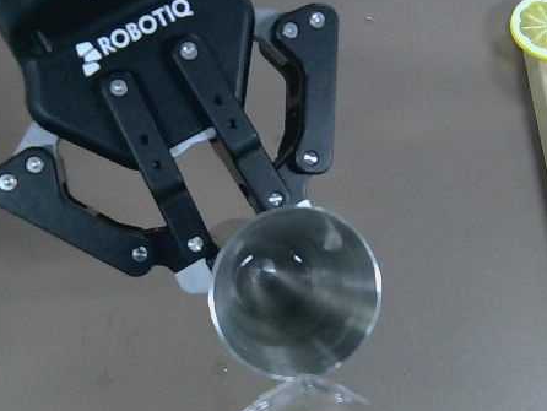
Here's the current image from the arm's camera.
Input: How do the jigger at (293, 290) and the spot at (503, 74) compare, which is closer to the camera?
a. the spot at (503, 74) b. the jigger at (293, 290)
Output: b
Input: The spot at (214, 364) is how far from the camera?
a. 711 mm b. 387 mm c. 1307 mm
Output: b
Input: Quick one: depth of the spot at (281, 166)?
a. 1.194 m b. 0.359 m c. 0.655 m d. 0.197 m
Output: d
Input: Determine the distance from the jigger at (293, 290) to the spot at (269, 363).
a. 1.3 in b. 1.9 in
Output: a
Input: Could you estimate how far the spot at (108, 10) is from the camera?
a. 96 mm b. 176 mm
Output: b
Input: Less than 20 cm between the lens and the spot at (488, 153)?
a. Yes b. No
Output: b
